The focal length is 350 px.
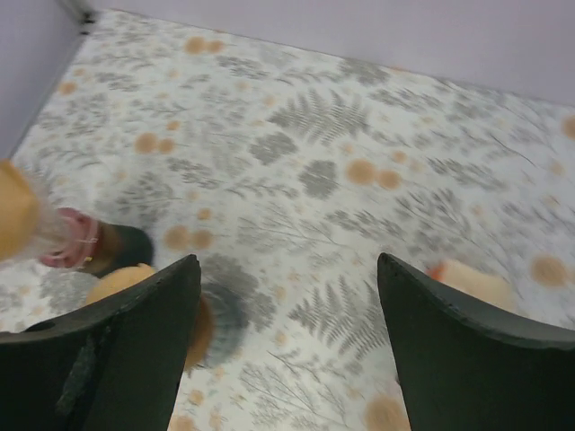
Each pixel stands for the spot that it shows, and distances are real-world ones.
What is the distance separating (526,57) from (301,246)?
0.374 m

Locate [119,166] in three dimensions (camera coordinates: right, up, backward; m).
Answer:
(-0.287, 0.088, -0.584)

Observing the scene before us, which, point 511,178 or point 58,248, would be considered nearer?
point 58,248

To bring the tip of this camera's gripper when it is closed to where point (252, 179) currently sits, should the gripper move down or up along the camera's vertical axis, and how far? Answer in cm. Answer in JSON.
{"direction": "up", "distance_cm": 8.0}

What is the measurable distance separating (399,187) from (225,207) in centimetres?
25.3

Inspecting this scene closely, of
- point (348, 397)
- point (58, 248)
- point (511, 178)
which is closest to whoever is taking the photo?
point (58, 248)

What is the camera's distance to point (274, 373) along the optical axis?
0.448 meters

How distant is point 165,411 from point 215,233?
41.8 cm

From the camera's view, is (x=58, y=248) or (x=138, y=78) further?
(x=138, y=78)

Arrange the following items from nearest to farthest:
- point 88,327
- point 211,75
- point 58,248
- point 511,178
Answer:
point 88,327, point 58,248, point 511,178, point 211,75

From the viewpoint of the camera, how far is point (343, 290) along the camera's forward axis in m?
0.462

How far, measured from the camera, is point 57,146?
2.041 feet

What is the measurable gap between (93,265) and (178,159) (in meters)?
0.216

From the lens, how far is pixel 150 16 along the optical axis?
2.199ft

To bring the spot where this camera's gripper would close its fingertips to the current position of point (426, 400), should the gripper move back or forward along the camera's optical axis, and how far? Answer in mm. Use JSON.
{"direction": "back", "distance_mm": 52}

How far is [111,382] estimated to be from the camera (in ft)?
0.252

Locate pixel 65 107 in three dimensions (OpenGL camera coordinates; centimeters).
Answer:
(-41.9, 20.8, -64.5)

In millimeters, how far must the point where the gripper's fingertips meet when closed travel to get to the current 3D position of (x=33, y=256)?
328

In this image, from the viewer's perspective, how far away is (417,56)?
1.652ft

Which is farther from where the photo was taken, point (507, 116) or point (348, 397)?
point (507, 116)

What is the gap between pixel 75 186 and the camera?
0.589 meters

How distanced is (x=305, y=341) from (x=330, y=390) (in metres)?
0.065

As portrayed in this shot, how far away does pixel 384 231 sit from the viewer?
0.474m

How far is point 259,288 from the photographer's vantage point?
0.483 meters

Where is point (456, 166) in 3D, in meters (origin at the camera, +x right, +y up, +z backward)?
(0.228, 0.073, -0.481)

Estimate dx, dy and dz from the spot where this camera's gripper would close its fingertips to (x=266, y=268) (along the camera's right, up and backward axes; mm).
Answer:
(-32, -48, -340)

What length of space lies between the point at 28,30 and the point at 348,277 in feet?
2.451
